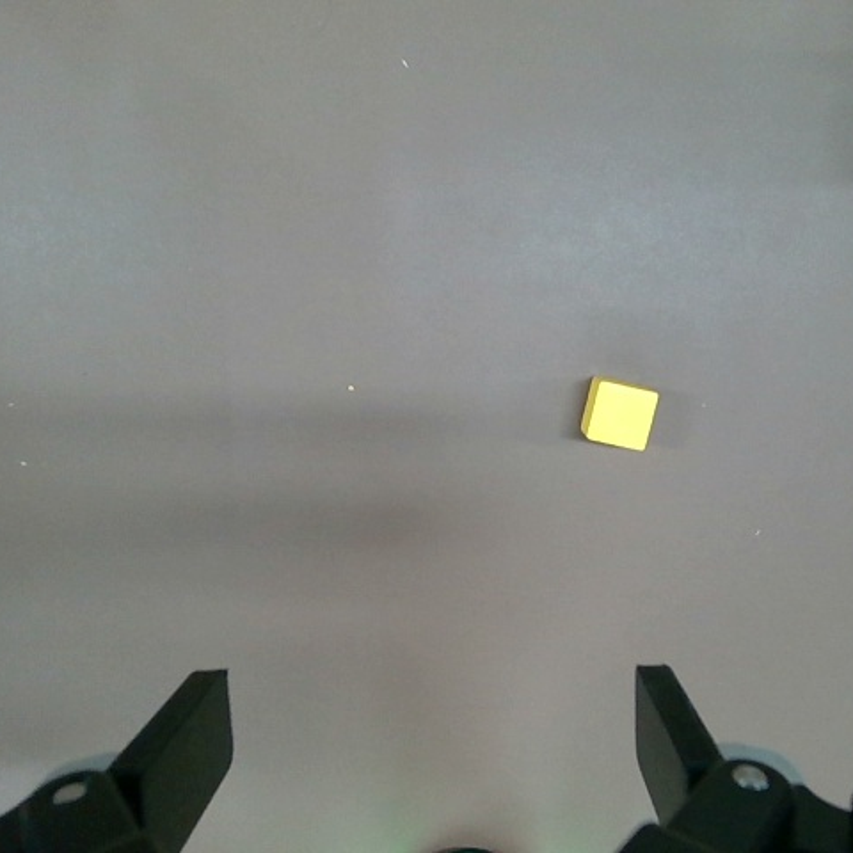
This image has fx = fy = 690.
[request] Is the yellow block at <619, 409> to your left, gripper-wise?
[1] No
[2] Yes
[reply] 1
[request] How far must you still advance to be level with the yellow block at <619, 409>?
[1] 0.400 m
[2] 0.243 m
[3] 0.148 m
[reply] 1
